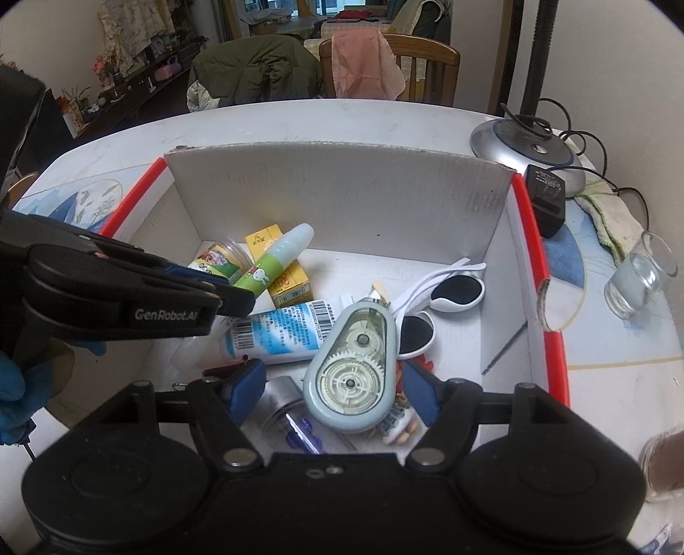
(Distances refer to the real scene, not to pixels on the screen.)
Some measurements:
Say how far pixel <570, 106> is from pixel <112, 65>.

377.7 cm

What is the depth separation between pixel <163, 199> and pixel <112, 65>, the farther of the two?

179.2 cm

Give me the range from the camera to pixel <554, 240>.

28.8 cm

